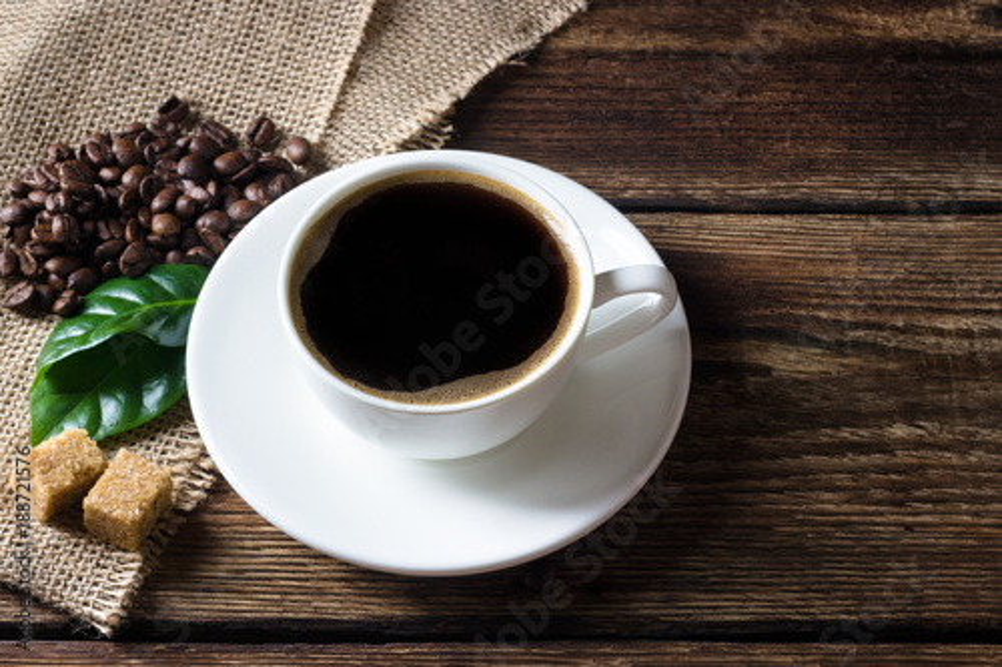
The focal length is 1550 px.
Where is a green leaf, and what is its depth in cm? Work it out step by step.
Position in the image: (129, 313)
Endpoints: (39, 355), (207, 275)
Apparent size = √((207 − 39)² + (355 − 275)²) = 186 px
Actual size ≈ 5.8 cm
Distance = focal length × actual size ÷ apparent size = 1550 × 5.8 ÷ 186 = 48.3 cm
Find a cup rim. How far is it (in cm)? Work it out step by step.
Position in the image: (463, 167)
Endpoints: (279, 267), (592, 267)
Apparent size = 592 − 279 = 313 px
Actual size ≈ 8.9 cm
Distance = focal length × actual size ÷ apparent size = 1550 × 8.9 ÷ 313 = 44.1 cm
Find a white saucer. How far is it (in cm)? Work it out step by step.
Position in the image: (405, 489)
Endpoints: (193, 405), (670, 441)
Apparent size = √((670 − 193)² + (441 − 405)²) = 478 px
Actual size ≈ 13.2 cm
Distance = focal length × actual size ÷ apparent size = 1550 × 13.2 ÷ 478 = 42.8 cm
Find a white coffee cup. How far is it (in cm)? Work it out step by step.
Position in the image: (508, 399)
Endpoints: (303, 367), (672, 279)
Apparent size = √((672 − 303)² + (367 − 279)²) = 379 px
Actual size ≈ 10.1 cm
Distance = focal length × actual size ÷ apparent size = 1550 × 10.1 ÷ 379 = 41.3 cm
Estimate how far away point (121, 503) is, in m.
0.44
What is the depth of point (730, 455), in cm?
47.5
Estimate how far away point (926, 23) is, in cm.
58.1
